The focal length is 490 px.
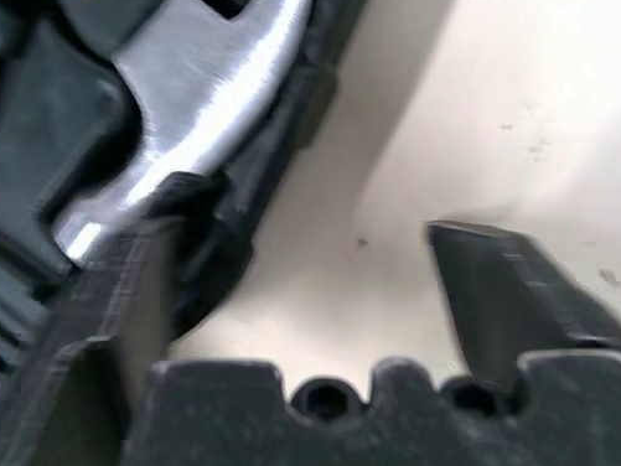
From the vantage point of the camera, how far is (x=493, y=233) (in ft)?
0.317

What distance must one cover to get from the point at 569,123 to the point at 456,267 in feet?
0.125

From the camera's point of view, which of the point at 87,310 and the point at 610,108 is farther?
the point at 610,108

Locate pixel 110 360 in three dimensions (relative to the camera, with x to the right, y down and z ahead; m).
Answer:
(-0.026, 0.017, 0.063)

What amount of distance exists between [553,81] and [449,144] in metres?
0.024

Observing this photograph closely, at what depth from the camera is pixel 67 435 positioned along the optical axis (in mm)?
59

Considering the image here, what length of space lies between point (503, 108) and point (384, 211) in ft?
0.109

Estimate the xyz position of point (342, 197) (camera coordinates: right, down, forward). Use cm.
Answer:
(0.7, -0.8, 11.5)

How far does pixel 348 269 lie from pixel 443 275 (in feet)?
0.068

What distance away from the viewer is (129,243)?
80mm

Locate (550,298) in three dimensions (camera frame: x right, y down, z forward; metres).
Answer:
(0.034, 0.009, 0.072)

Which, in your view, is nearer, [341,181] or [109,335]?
[109,335]

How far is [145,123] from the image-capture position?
10.3 centimetres

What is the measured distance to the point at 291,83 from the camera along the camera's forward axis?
10.1 centimetres

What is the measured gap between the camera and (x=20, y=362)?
0.060 m

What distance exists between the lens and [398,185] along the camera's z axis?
0.367ft

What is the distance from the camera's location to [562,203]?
0.105 meters

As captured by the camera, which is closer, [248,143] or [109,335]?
[109,335]

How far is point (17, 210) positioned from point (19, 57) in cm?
3.7

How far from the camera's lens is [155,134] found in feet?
0.334

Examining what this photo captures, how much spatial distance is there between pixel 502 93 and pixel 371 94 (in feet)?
0.091
